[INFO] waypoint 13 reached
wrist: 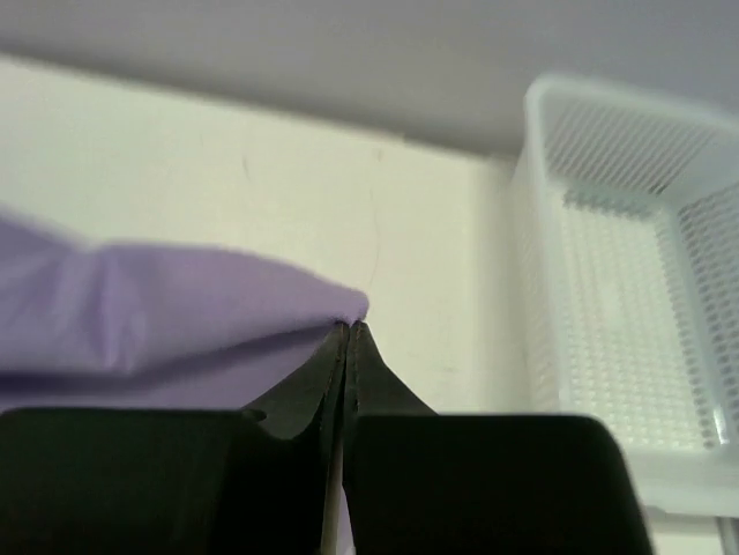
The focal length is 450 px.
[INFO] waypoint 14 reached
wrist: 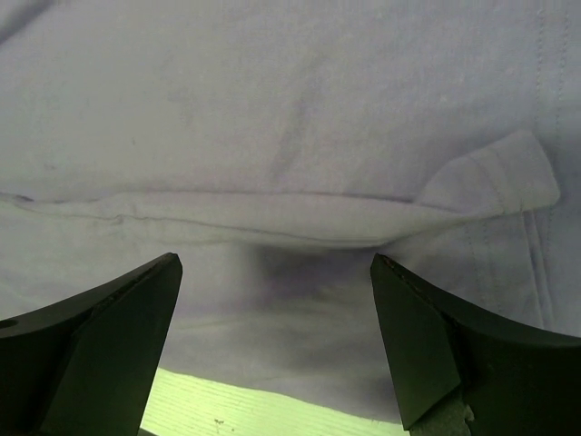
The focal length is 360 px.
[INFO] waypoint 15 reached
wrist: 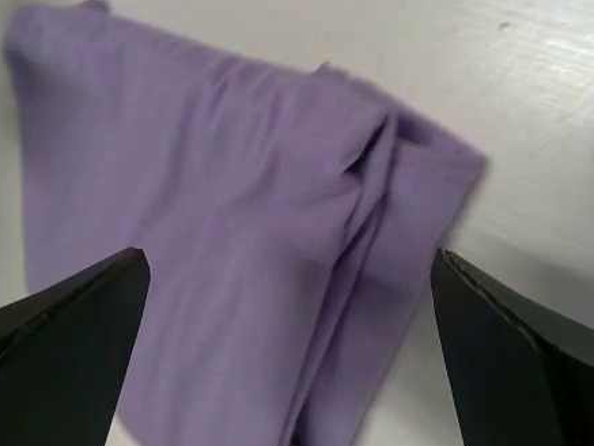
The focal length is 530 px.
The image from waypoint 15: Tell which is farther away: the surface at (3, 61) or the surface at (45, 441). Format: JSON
{"estimate": "surface at (3, 61)"}
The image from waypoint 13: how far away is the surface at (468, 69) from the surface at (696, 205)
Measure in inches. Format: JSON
{"estimate_in": 11.7}
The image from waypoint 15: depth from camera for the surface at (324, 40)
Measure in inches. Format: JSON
{"estimate_in": 9.5}
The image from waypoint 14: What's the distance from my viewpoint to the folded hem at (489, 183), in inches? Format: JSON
{"estimate_in": 5.3}
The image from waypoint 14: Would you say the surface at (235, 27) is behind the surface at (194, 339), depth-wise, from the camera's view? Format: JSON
{"estimate": false}
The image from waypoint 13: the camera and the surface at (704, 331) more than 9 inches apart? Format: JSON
{"estimate": true}
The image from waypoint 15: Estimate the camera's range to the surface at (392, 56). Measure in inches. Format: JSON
{"estimate_in": 8.8}
